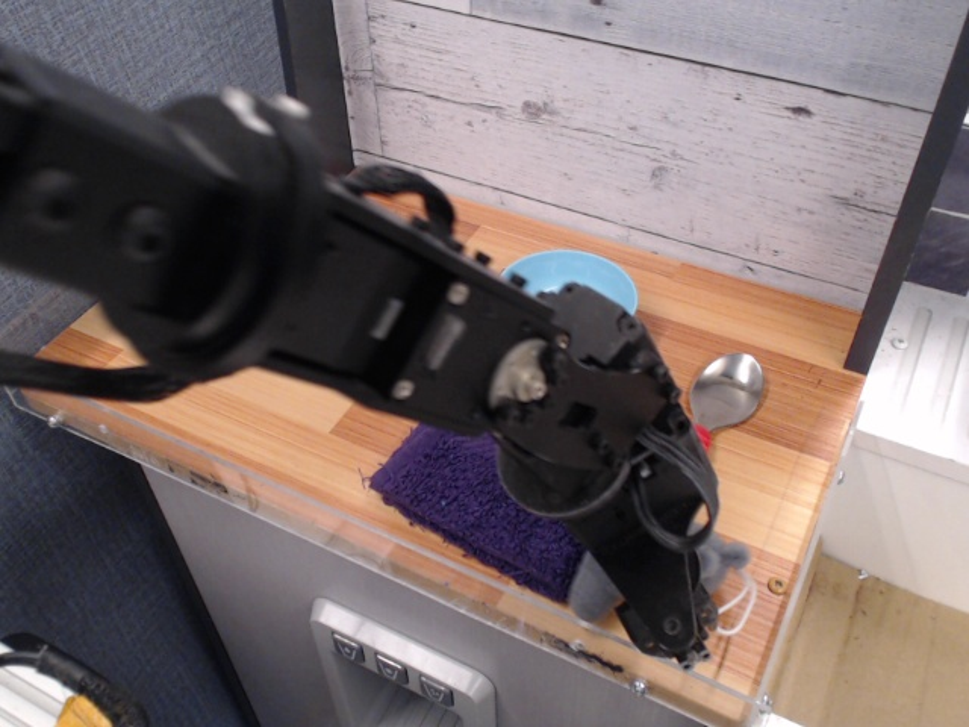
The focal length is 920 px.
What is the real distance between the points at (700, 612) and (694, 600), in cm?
0.4
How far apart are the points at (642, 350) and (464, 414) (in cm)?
6.3
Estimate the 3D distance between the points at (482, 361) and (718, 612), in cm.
15.4
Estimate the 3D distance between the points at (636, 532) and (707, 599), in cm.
3.0
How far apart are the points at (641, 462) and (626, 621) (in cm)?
6.6
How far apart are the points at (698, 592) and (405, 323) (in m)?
0.158
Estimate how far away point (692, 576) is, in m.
0.297
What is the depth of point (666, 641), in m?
0.273
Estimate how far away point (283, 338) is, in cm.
16.4
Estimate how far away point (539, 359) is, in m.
0.204
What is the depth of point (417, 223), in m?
0.198
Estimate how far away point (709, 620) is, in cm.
29.7
